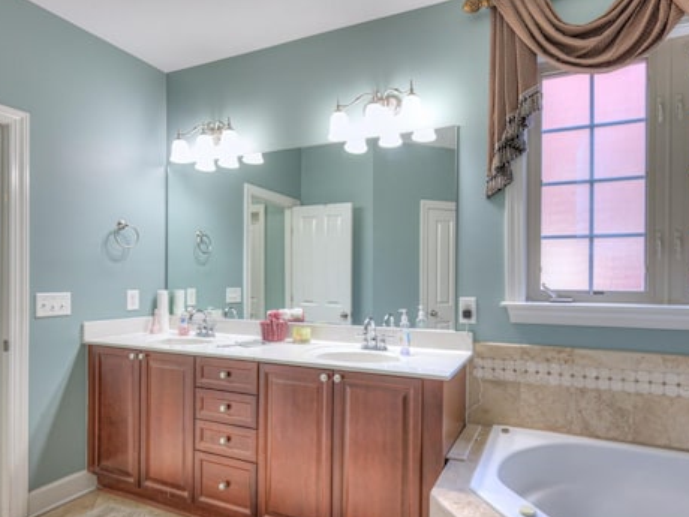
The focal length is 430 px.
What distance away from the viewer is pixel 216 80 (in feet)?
9.57

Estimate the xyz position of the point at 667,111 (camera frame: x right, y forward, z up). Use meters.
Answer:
(1.40, 1.82, 0.63)

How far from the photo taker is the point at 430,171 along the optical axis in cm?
222

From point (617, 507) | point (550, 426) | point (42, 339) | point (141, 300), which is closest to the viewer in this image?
point (617, 507)

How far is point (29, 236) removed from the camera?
2.30 meters

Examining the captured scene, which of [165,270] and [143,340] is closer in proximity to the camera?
[143,340]

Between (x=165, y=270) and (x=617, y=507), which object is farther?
(x=165, y=270)

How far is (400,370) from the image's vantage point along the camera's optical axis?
5.47 ft

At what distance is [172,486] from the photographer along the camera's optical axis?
7.25 feet

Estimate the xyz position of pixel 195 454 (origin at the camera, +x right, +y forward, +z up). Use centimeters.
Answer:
(-73, 214, -97)

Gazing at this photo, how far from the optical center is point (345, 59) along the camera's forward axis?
97.9 inches

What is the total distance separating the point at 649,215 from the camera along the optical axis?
183 centimetres

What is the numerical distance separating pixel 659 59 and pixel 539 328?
4.23ft

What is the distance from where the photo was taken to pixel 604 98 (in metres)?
1.97

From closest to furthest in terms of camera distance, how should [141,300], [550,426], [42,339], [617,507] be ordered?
[617,507] < [550,426] < [42,339] < [141,300]

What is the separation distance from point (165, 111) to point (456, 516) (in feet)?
9.82

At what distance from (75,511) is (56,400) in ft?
1.91

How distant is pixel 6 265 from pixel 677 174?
10.3 feet

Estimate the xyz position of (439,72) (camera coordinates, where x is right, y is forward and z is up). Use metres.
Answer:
(0.49, 2.22, 0.94)

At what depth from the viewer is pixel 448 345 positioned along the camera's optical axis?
2.11 meters

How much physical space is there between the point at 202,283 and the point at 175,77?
1.41 metres

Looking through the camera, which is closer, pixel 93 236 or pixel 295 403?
pixel 295 403

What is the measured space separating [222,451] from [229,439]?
0.08 metres
